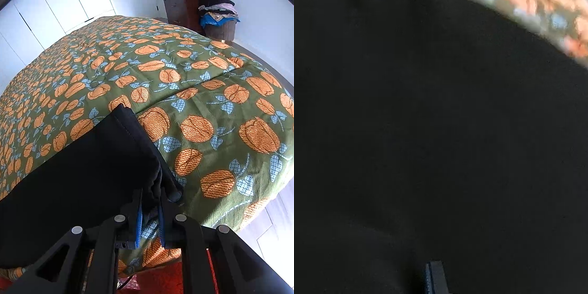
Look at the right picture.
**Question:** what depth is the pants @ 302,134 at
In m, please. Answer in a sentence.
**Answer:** The pants @ 302,134 appears at a camera distance of 0.128m.

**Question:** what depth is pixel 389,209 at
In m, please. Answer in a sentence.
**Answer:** Pixel 389,209 appears at a camera distance of 0.127m.

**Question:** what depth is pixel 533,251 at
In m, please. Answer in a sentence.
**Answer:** Pixel 533,251 appears at a camera distance of 0.145m.

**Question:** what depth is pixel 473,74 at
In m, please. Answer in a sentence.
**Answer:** Pixel 473,74 appears at a camera distance of 0.178m.

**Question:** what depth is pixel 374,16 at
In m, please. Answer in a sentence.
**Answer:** Pixel 374,16 appears at a camera distance of 0.176m.

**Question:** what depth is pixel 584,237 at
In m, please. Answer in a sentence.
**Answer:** Pixel 584,237 appears at a camera distance of 0.160m.

